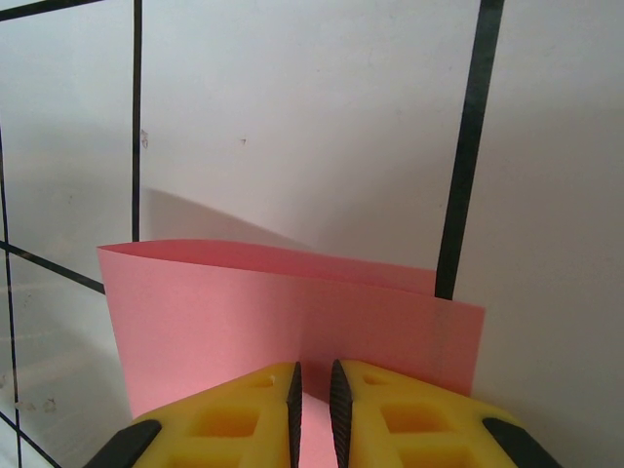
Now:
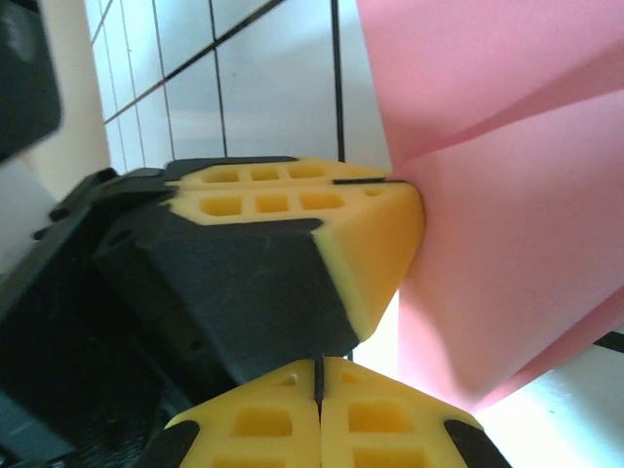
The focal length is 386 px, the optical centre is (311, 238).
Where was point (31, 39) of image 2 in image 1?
out of view
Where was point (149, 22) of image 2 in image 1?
out of view
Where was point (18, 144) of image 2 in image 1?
moved
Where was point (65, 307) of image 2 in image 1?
out of view
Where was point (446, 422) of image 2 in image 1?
on the gripper
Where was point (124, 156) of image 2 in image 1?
out of view
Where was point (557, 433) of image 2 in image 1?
out of view
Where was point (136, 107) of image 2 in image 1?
out of view
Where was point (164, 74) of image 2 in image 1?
out of view
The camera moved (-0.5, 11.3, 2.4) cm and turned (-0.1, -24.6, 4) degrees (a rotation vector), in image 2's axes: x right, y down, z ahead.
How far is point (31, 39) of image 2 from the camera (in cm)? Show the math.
Match in image 1: out of view, so can't triangulate
Estimated depth ≈ 8.6 cm
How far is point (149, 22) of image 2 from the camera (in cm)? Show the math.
Match in image 1: out of view, so can't triangulate
Estimated depth ≈ 28.7 cm
